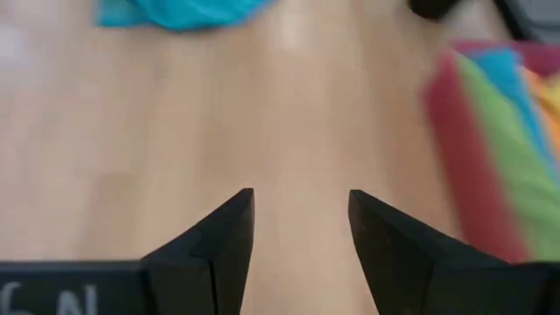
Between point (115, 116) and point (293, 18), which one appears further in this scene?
point (293, 18)

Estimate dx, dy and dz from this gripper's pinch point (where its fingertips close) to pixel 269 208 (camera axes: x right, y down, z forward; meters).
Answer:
(-0.020, 0.028, 0.155)

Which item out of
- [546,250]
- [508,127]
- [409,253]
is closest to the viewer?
[409,253]

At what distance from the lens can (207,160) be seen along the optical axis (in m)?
0.28

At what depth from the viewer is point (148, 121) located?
11.27 inches

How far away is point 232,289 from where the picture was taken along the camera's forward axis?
7.6 cm

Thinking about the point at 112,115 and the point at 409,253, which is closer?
the point at 409,253

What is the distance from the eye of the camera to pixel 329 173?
28.6 cm

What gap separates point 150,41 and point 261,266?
0.905 ft

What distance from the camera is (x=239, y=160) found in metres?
0.28

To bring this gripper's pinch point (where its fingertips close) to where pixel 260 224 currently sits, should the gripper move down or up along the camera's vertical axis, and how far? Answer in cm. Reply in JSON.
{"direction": "down", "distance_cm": 4.1}

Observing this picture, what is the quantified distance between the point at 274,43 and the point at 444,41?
23.2cm

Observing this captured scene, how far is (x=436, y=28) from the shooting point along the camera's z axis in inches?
15.47

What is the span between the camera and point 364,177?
0.29 metres

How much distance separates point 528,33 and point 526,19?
0.03 meters

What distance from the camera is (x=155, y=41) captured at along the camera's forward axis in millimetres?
328

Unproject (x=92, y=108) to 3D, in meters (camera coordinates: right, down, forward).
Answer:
(-0.188, -0.049, 0.284)

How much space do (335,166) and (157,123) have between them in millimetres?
183

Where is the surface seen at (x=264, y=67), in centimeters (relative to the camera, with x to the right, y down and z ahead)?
(-1.8, -10.4, 33.1)

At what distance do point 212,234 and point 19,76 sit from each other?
347 millimetres

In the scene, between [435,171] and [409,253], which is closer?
[409,253]

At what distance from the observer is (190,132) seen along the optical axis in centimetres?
28.7

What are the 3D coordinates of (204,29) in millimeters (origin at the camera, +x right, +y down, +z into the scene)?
(-92, -155, 344)

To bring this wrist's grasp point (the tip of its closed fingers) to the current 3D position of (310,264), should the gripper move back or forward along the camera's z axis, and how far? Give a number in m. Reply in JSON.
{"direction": "forward", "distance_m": 0.139}

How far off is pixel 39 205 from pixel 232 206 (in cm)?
24.6

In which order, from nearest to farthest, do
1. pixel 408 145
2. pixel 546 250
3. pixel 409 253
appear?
pixel 409 253 → pixel 546 250 → pixel 408 145

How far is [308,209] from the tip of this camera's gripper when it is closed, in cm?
16.2
